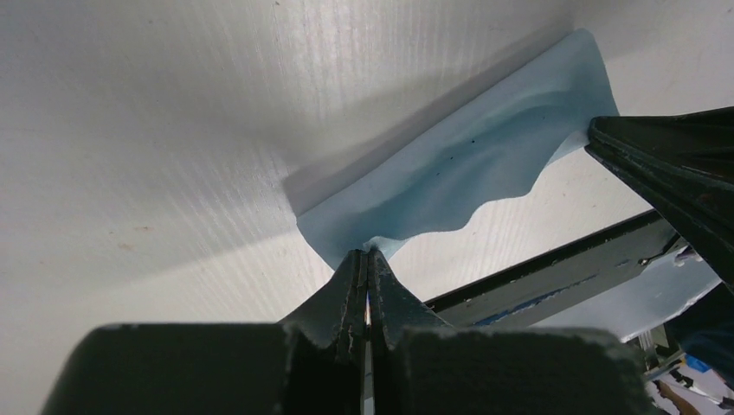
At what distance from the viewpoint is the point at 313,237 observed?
0.158 m

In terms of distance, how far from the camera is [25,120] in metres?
0.098

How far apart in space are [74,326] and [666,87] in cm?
32.1

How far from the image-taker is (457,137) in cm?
15.8

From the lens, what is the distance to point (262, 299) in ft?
0.640

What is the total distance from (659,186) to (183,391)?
0.160 meters

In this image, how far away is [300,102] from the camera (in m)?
0.129

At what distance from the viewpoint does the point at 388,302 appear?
0.295 feet

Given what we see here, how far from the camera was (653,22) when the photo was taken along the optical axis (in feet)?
0.570

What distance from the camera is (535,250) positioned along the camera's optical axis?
29.4 centimetres

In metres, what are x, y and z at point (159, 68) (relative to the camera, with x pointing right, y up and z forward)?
(-0.063, 0.041, 0.103)

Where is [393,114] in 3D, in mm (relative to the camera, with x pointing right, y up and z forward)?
(5, 40, 148)

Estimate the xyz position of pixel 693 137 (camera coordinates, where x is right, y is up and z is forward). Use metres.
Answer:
(0.115, 0.029, 0.139)

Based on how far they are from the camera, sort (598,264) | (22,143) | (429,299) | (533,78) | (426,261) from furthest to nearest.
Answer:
(598,264) > (429,299) > (426,261) > (533,78) > (22,143)

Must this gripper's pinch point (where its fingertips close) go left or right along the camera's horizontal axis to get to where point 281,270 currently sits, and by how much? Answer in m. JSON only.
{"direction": "left", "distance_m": 0.048}

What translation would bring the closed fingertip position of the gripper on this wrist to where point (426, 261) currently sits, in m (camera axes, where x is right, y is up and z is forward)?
(0.030, -0.011, 0.088)

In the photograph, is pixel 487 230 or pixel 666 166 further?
pixel 487 230

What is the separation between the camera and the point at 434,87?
0.148 meters

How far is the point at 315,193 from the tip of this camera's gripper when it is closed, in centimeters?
4.0

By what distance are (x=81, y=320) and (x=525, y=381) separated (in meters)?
0.186

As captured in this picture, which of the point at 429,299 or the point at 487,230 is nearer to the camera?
the point at 487,230

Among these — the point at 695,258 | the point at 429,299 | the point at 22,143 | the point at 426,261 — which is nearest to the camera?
the point at 22,143

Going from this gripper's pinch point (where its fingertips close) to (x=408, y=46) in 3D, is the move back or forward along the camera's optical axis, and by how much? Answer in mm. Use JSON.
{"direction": "back", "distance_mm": 18}

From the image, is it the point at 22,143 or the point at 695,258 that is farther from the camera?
the point at 695,258

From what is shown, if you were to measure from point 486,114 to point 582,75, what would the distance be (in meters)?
0.042

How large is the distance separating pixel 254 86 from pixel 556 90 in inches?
4.67
